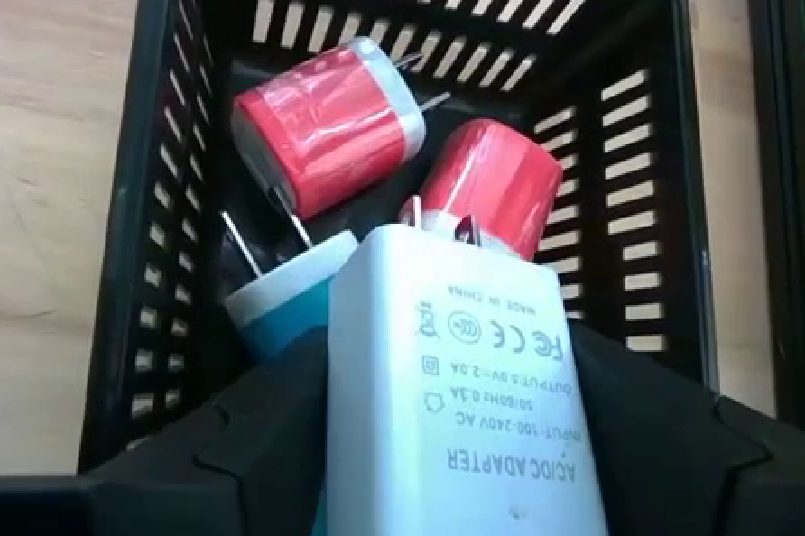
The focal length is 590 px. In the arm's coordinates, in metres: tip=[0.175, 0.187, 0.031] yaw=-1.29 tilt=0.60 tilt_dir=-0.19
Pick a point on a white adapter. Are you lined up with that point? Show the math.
White adapter: pixel (457, 406)
Spot straight below the gripper: (458, 356)
Error right in the picture ≈ -0.010 m
Error up in the picture ≈ -0.007 m
Picture right, in the arm's axes = (cos(yaw), sin(yaw)) = (cos(-1.29), sin(-1.29)) = (0.277, -0.961)
Picture up, in the arm's axes = (-sin(yaw), cos(yaw)) = (0.961, 0.277)
Move = error right × picture right + error up × picture up = -0.010 × (0.277, -0.961) + (-0.007) × (0.961, 0.277) = (-0.009, 0.008) m
Target = tip + move = (0.175, 0.187) + (-0.009, 0.008) = (0.166, 0.195) m
Length of the move = √((-0.009)² + 0.008²) = 0.012 m
Lined up (within 0.02 m)? 0.012 < 0.02, so yes
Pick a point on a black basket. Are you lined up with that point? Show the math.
Black basket: pixel (179, 170)
Spot straight below the gripper: (458, 356)
Error right in the picture ≈ -0.051 m
Error up in the picture ≈ 0.035 m
Picture right, in the arm's axes = (cos(yaw), sin(yaw)) = (cos(-1.29), sin(-1.29)) = (0.277, -0.961)
Picture up, in the arm's axes = (-sin(yaw), cos(yaw)) = (0.961, 0.277)
Move = error right × picture right + error up × picture up = -0.051 × (0.277, -0.961) + 0.035 × (0.961, 0.277) = (0.020, 0.059) m
Target = tip + move = (0.175, 0.187) + (0.020, 0.059) = (0.195, 0.246) m
Length of the move = √(0.020² + 0.059²) = 0.062 m
Lined up (within 0.02 m)? 0.062 ≥ 0.02, so no
